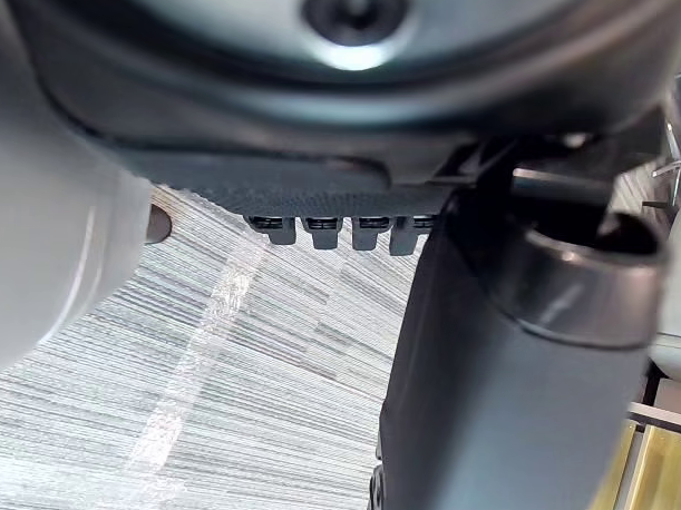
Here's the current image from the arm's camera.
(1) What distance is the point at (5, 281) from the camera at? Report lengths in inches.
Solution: 4.8in.
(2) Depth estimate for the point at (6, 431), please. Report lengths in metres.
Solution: Estimated at 0.413m.
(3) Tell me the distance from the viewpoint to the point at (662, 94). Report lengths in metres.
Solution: About 0.053m.
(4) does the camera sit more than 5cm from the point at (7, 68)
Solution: Yes
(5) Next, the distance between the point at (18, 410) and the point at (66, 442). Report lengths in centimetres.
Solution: approx 7.3cm
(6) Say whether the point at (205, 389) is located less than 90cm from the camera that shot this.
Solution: Yes
